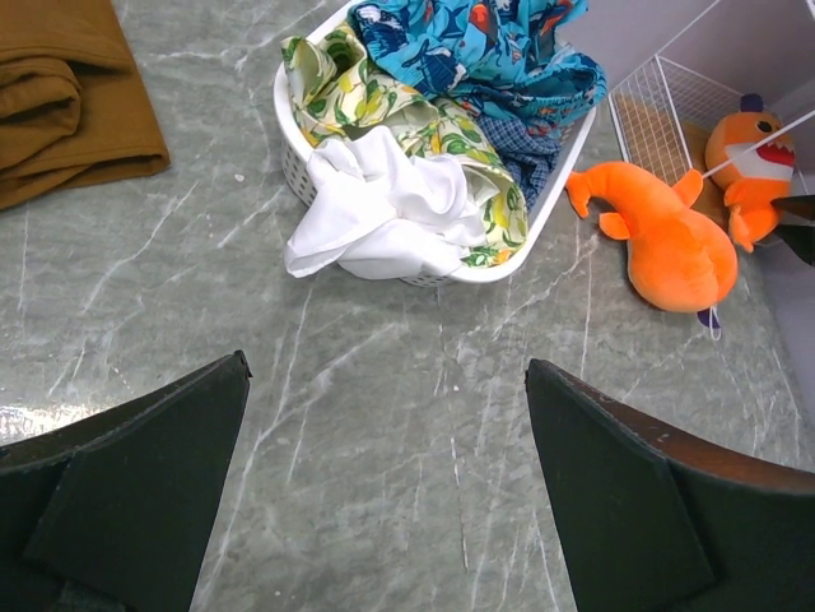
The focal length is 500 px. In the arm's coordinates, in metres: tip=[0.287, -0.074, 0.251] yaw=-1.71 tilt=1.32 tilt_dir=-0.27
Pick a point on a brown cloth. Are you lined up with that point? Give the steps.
Brown cloth: at (78, 120)
Going straight down, the gripper lands at: (240, 454)
Offset right in the picture: about -0.140 m
Offset up in the picture: about 0.194 m
Picture right, in the arm's axes = (cos(yaw), sin(yaw)) = (cos(-1.71), sin(-1.71)) = (-0.139, -0.990)
Picture up, in the arm's axes = (-sin(yaw), cos(yaw)) = (0.990, -0.139)
Move = offset right * picture right + offset up * picture up = -0.140 * (-0.139, -0.990) + 0.194 * (0.990, -0.139) = (0.212, 0.112) m
New position = tip + move = (0.287, -0.074) + (0.212, 0.112) = (0.499, 0.038) m
Distance to move = sqrt(0.212^2 + 0.112^2) = 0.240 m
Lined up (within 0.02 m)? 0.240 >= 0.02, so no
